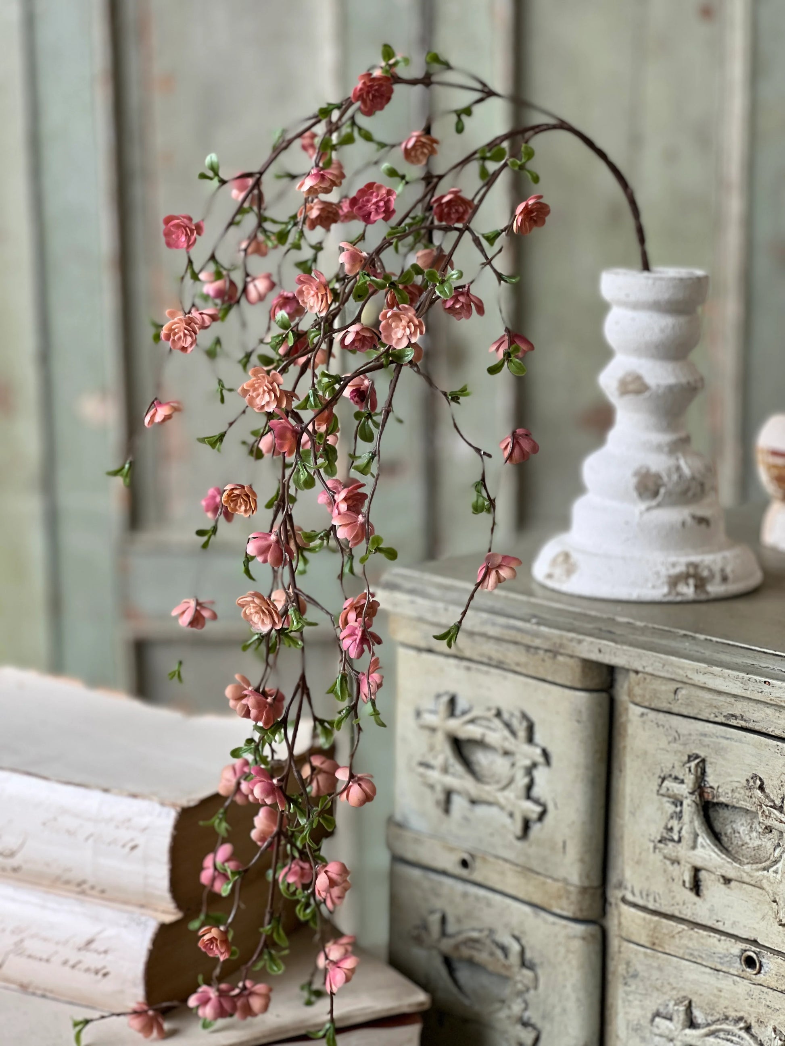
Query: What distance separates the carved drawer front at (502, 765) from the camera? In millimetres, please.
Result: 1197
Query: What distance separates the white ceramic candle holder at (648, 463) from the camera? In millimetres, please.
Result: 1191
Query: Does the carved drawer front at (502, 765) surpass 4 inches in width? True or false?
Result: True.
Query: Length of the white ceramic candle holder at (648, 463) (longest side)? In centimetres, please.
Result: 20.2
